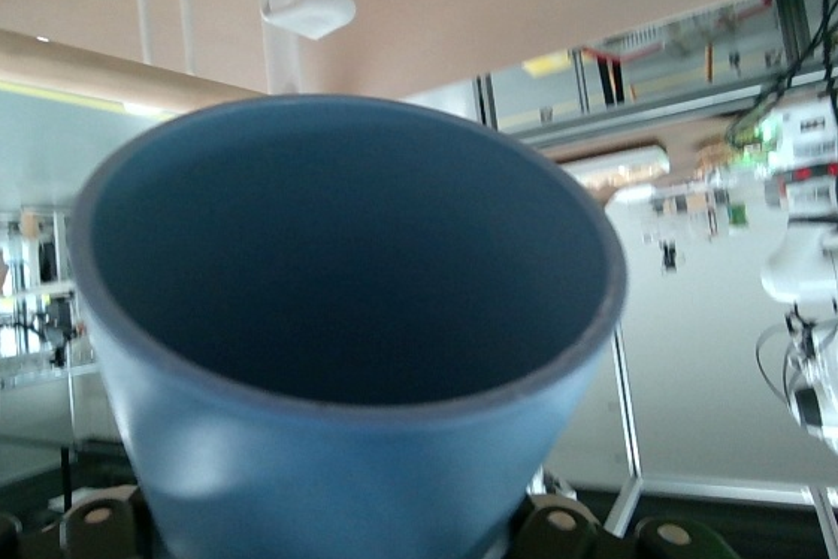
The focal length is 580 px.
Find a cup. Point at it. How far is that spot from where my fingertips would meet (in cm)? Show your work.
Where the fingertips would meet: pixel (338, 448), depth ≈ 16.4 cm
Cup: pixel (341, 313), depth ≈ 13.3 cm
Forward = object depth - fingertip depth = 13.3 - 16.4 = -3.1 cm
Right of the fingertips ≈ 0.3 cm
Down from the fingertips ≈ -4.3 cm
Straight-line distance = sqrt(forward^2 + right^2 + down^2) = sqrt((-3.1)^2 + 0.3^2 + (-4.3)^2) = 5.3 cm
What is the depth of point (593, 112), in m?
1.221
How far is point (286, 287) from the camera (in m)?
0.127
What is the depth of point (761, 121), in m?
1.165
